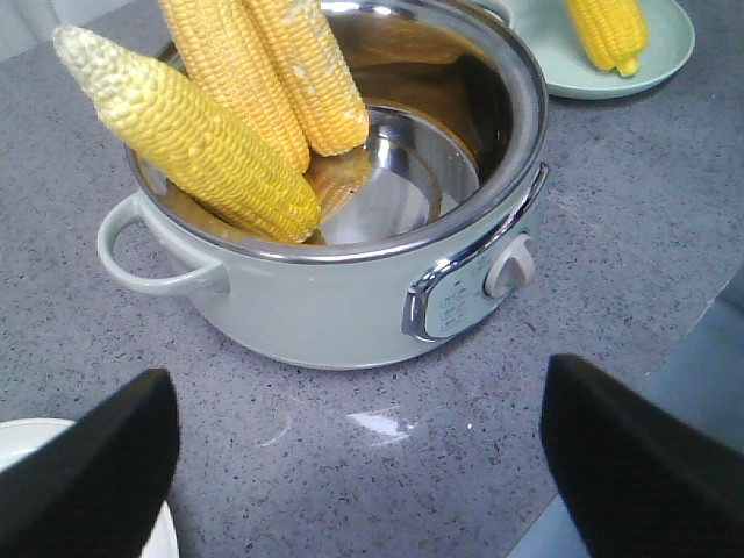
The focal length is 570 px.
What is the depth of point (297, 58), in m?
0.361
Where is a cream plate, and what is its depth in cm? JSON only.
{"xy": [21, 436], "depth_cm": 33.2}
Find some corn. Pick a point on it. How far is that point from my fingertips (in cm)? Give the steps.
Where the fingertips would meet: at (360, 399), depth: about 12.0 cm
Corn: at (148, 104), depth: about 25.0 cm
Ahead = object depth - fingertip depth = 25.0 - 12.0 = 13.0 cm
Right of the fingertips: about -9.1 cm
Down from the fingertips: about -9.6 cm
Straight-line distance = sqrt(ahead^2 + right^2 + down^2) = sqrt(13.0^2 + (-9.1)^2 + (-9.6)^2) = 18.5 cm
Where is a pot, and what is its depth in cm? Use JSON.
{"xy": [427, 249], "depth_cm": 27.0}
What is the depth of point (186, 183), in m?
0.288
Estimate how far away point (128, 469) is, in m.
0.096
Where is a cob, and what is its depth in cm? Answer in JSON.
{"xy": [215, 35], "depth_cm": 33.0}
